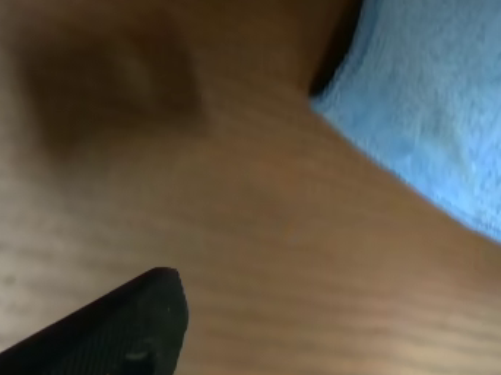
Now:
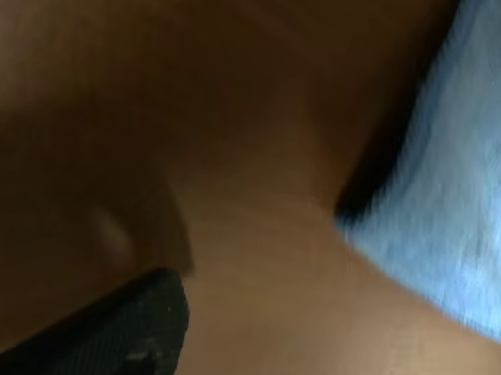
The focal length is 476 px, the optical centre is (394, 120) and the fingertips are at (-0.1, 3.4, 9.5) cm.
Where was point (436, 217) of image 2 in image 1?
[390, 90]
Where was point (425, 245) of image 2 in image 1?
[384, 116]
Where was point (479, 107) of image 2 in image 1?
[424, 5]
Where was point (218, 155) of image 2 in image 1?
[210, 33]
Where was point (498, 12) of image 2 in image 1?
out of view
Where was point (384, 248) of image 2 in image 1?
[349, 116]
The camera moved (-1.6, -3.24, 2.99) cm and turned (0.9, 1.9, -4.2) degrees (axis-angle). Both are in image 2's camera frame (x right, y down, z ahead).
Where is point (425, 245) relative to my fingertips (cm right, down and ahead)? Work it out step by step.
Match in image 1: (384, 116)
Lens distortion: small
Corrected for the turn = (384, 116) rotated by (-0.9, -1.9, 4.2) degrees = (368, 122)
Disparity in y = 122 - 245 = -123 px
Pixels from centre = 122 - 120 = 2 px
Depth = (focal length * move down - pixels from centre * move ahead) / disparity = (476 * (-3.24) - 2 * 2.99) / (-123) = (-1542.24 - 5.98) / (-123) = -1548.22 / (-123) = 12.6 cm
Right of the camera = (x - centre x) * depth / focal length = (425 - 394) * 12.6 / 476 = 0.8 cm
Down from the camera = (y - centre y) * depth / focal length = (245 - 120) * 12.6 / 476 = 3.3 cm
Offset = (right, down, depth) - fingertips = (0.8, 3.3, 12.6) - (-0.1, 3.4, 9.5) = (0.9, -0.1, 3.1) cm
Is that point where the fingertips would close? no
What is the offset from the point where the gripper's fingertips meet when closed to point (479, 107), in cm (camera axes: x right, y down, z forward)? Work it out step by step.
Match in image 1: (424, 5)
Lens distortion: small
Corrected for the turn = (424, 5) rotated by (-0.9, -1.9, 4.2) degrees = (416, 15)
Disparity in y = 15 - 107 = -92 px
Pixels from centre = 15 - 120 = -105 px
Depth = (focal length * move down - pixels from centre * move ahead) / disparity = (476 * (-3.24) - (-105) * 2.99) / (-92) = (-1542.24 - (-313.95)) / (-92) = -1228.29 / (-92) = 13.4 cm
Right of the camera = (x - centre x) * depth / focal length = (479 - 394) * 13.4 / 476 = 2.4 cm
Down from the camera = (y - centre y) * depth / focal length = (107 - 120) * 13.4 / 476 = -0.4 cm
Offset = (right, down, depth) - fingertips = (2.4, -0.4, 13.4) - (-0.1, 3.4, 9.5) = (2.5, -3.8, 3.9) cm
Is that point where the fingertips would close? no
